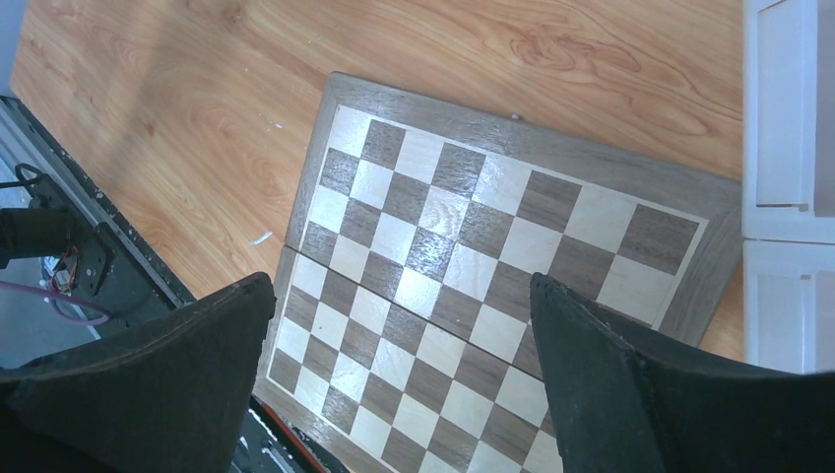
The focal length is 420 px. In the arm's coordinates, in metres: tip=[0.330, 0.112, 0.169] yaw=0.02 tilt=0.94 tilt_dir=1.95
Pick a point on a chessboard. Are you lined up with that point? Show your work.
Chessboard: pixel (433, 217)
Spot straight below the gripper: (496, 258)
Error right in the picture ≈ -0.043 m
Error up in the picture ≈ 0.027 m
Picture right, in the arm's axes = (cos(yaw), sin(yaw)) = (cos(0.02), sin(0.02)) = (1.000, 0.020)
Picture up, in the arm's axes = (-sin(yaw), cos(yaw)) = (-0.020, 1.000)
Move = error right × picture right + error up × picture up = -0.043 × (1.000, 0.020) + 0.027 × (-0.020, 1.000) = (-0.044, 0.026) m
New position = tip + move = (0.330, 0.112) + (-0.044, 0.026) = (0.286, 0.138) m
Length of the move = √((-0.044)² + 0.026²) = 0.051 m
Lined up (within 0.02 m)? 0.051 ≥ 0.02, so no
